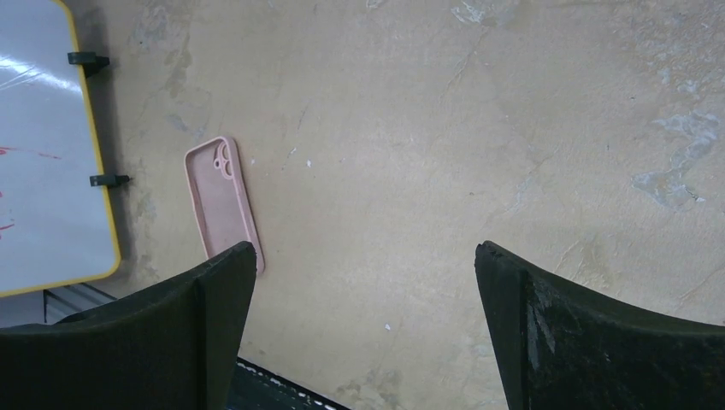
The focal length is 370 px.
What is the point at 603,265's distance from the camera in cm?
24.6

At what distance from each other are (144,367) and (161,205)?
0.442m

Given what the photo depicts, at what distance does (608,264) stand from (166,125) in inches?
18.33

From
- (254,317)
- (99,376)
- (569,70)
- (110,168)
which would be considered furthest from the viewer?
(110,168)

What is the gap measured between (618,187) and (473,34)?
145 mm

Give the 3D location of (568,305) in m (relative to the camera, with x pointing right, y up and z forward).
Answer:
(0.045, -0.021, 0.083)

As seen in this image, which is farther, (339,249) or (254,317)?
(254,317)

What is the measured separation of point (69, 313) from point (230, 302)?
66.8 centimetres

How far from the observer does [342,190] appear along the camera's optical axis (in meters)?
0.334

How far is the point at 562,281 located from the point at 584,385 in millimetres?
32

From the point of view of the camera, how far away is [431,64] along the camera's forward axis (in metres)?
0.285

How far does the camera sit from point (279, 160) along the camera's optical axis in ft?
1.194

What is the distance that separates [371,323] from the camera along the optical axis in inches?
13.23

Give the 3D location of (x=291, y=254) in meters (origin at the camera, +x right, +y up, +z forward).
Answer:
(-0.077, -0.044, 0.370)

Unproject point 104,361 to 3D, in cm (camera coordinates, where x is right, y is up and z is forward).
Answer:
(-4.6, -2.6, 6.4)

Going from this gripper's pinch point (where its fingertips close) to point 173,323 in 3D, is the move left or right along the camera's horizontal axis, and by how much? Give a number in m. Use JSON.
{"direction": "left", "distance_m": 0.044}

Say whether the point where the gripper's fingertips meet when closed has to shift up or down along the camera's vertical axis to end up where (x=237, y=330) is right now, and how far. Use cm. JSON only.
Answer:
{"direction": "down", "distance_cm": 2.6}

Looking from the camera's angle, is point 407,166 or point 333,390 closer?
point 407,166

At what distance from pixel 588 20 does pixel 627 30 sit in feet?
0.077

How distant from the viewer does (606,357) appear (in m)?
0.068

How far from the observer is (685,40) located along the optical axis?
21.4 centimetres

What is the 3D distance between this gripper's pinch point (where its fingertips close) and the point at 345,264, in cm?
19.6

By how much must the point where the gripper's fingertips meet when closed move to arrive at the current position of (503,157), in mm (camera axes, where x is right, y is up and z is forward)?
(99, 54, 118)

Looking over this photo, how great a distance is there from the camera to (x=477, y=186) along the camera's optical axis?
279 mm

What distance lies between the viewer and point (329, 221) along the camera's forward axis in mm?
344

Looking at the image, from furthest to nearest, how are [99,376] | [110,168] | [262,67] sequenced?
[110,168], [262,67], [99,376]
